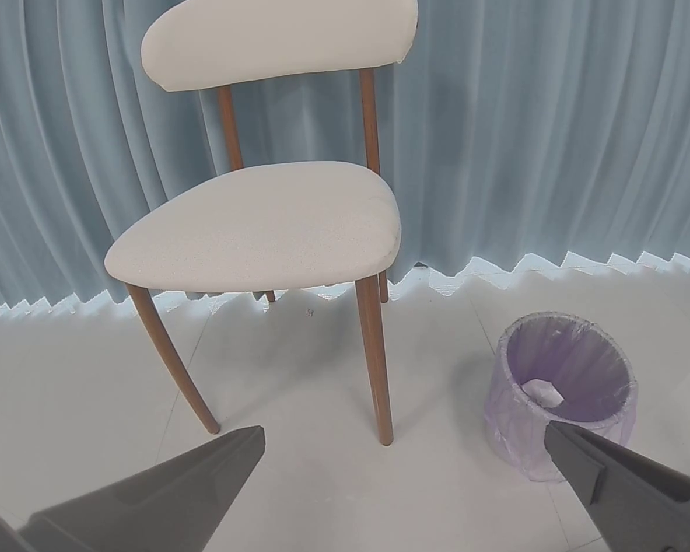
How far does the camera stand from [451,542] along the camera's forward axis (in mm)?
407

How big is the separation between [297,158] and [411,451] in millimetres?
731

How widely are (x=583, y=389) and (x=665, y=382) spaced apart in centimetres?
40.1

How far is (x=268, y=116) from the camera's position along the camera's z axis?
0.671 metres

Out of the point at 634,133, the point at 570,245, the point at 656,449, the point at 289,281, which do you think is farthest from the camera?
the point at 570,245

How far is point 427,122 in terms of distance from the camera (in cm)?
68.3

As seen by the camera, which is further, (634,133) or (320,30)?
(634,133)

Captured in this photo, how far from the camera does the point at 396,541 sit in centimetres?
43.2

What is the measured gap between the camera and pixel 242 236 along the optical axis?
0.357 m

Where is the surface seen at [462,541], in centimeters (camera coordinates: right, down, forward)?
(19.0, 48.0, 40.4)

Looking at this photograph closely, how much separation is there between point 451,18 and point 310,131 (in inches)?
16.44

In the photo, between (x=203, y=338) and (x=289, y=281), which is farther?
(x=203, y=338)

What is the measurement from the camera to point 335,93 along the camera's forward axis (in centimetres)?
62.6

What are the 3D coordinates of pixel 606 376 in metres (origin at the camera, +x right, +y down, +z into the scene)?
(0.452, 0.178, 0.392)

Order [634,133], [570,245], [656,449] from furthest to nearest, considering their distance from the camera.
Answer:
[570,245], [634,133], [656,449]

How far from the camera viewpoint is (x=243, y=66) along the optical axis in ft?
1.578

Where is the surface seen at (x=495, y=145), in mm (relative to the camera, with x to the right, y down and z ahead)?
(378, -344, 683)

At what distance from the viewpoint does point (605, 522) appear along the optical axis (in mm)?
48

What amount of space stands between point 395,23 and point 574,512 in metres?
0.915

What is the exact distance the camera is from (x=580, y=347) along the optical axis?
0.448 meters

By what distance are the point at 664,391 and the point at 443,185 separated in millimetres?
833

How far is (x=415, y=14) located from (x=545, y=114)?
1.592 feet

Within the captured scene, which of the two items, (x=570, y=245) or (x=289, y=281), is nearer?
(x=289, y=281)
